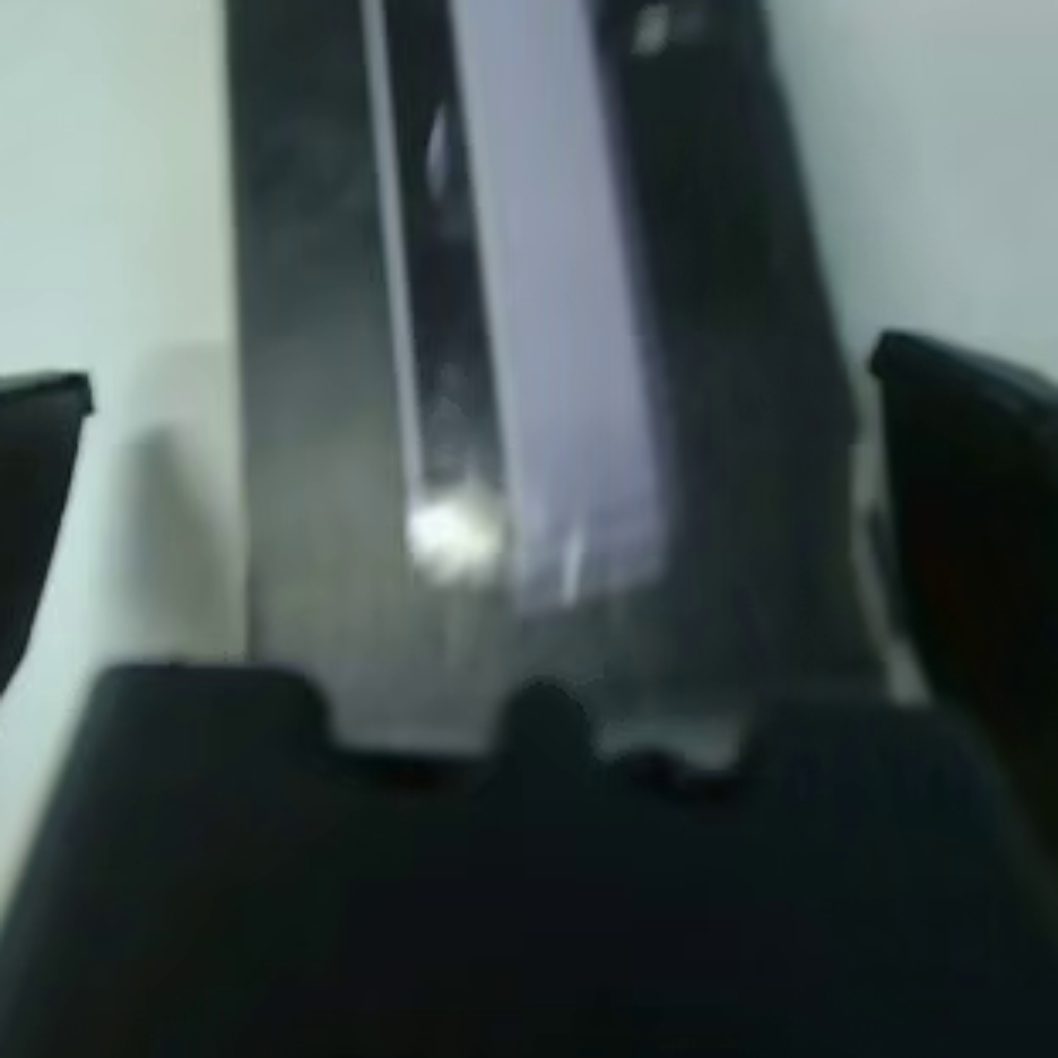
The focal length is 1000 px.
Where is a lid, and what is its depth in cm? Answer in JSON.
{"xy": [523, 293], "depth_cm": 10.4}
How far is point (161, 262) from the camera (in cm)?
14.0
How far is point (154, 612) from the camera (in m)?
0.128
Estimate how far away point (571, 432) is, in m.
0.099
